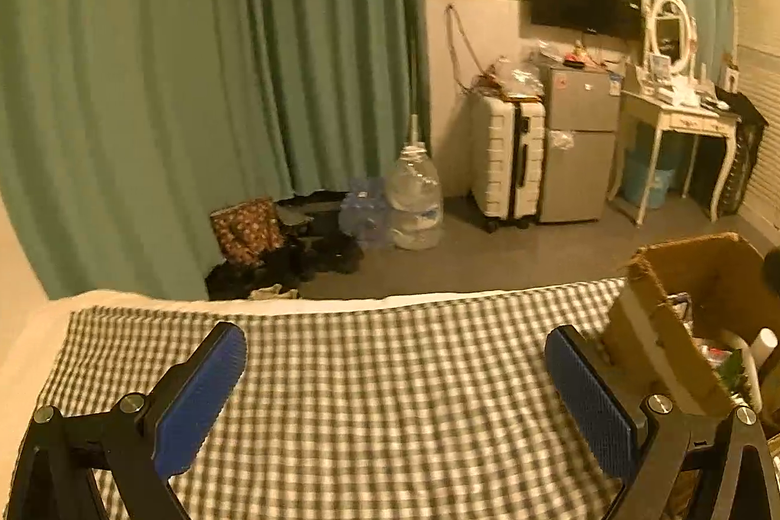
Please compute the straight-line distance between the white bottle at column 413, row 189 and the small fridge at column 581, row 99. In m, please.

Roughly 0.880 m.

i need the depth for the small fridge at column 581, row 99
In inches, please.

Estimated at 56.5 in.

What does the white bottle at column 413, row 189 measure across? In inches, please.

Something like 9.3 in.

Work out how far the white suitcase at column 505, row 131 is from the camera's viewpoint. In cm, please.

I'd say 150.2 cm.

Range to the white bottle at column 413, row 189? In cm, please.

Roughly 151.3 cm.

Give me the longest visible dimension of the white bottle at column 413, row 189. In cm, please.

It's 46.5 cm long.

